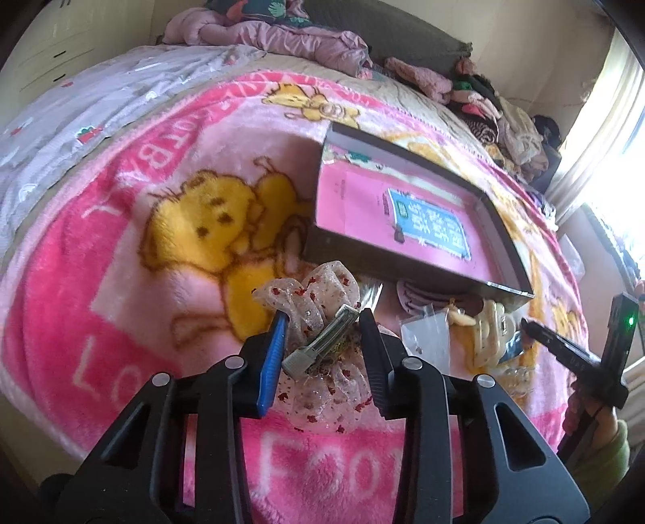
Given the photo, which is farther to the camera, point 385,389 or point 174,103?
point 174,103

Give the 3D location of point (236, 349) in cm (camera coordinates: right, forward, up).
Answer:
(-5.4, 14.3, -5.9)

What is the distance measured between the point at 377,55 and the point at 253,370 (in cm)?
208.1

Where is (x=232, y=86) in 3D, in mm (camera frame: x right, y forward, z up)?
(-176, 384, 337)

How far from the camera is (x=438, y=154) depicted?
0.512m

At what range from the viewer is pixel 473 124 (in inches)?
49.09

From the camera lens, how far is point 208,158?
25.0cm

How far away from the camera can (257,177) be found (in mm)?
247

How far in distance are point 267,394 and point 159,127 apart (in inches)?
14.58

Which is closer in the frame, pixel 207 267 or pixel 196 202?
pixel 207 267

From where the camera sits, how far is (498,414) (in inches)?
1.88

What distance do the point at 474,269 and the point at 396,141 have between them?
31.0 cm

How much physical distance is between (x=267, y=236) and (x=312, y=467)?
0.182 m

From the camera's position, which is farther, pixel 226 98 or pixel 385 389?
pixel 226 98

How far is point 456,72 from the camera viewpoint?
4.348 feet

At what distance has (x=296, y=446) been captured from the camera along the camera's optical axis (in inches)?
4.83

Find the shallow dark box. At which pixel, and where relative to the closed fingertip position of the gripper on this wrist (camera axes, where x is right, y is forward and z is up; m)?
(500, 230), offset (0.289, 0.195, 0.078)

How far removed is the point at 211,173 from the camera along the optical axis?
0.787ft

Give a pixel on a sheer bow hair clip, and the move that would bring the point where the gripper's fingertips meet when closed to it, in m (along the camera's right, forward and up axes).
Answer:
(319, 319), offset (-0.001, -0.013, 0.005)
